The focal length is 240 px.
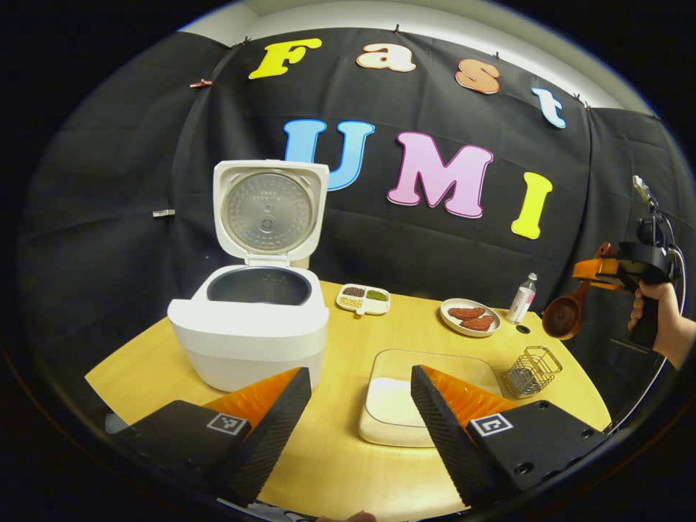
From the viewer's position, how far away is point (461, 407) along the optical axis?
0.265ft

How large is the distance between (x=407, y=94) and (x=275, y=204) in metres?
0.69

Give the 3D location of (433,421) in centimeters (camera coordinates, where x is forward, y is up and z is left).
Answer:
(8.5, -9.3, -4.3)

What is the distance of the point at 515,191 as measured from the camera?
0.68 meters

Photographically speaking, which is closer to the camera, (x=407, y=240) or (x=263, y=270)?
(x=263, y=270)

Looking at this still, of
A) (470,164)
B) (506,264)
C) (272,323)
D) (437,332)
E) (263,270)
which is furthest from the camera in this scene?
(506,264)

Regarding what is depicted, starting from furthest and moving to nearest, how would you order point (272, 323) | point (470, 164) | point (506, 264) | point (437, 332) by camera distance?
point (506, 264)
point (470, 164)
point (437, 332)
point (272, 323)

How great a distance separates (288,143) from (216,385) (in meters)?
0.85

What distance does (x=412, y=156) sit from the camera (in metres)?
0.70

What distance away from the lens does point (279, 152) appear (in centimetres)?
75.7

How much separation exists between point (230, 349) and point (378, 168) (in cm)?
73.4

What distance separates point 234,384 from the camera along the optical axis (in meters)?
0.28

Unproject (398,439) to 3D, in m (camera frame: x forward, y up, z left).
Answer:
(0.220, -0.276, -0.066)

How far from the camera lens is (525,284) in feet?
2.01

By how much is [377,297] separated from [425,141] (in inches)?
25.02

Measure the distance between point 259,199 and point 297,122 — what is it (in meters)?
0.51

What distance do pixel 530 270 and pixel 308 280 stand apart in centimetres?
89.4

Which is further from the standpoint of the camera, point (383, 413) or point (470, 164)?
point (470, 164)

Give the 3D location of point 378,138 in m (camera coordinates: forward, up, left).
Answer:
(0.701, 0.488, -0.100)

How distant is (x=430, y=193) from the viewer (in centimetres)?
73.5

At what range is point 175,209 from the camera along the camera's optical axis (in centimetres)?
77.0

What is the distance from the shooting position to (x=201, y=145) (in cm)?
72.7

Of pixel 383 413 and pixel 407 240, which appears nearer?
pixel 383 413
